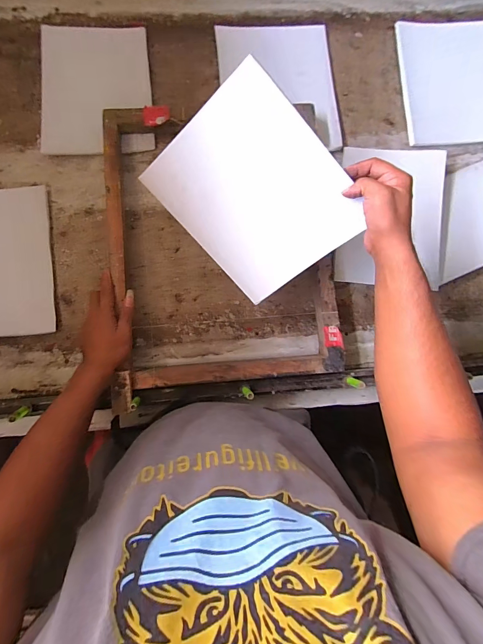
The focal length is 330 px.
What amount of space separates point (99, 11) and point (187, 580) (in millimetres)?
875

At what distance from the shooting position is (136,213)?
584 mm

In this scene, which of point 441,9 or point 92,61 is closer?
point 92,61

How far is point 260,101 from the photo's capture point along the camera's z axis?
391mm

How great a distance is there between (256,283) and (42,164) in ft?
1.51

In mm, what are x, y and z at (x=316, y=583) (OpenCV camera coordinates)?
(46, 170, 261)

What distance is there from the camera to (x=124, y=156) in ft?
1.88

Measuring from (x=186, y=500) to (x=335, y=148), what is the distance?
636 millimetres

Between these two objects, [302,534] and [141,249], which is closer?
[302,534]

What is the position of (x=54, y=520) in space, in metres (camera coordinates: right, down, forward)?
(-0.221, 0.224, 0.397)

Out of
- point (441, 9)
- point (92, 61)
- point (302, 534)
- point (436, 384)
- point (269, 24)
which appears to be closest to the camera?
point (302, 534)

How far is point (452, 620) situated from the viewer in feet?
0.80

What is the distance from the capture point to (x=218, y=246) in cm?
51.0

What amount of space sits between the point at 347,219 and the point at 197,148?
0.23 meters

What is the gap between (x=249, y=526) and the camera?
315mm

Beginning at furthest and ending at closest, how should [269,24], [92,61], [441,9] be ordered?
[441,9], [269,24], [92,61]

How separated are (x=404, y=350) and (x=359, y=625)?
273 mm

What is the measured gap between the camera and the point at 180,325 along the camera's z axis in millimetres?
614

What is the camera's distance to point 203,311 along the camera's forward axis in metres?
0.62

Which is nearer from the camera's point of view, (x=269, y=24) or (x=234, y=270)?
(x=234, y=270)

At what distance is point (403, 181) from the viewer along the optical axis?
40.6cm

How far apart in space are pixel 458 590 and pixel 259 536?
131mm

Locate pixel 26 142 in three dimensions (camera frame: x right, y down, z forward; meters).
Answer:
(-0.411, -0.341, 0.530)
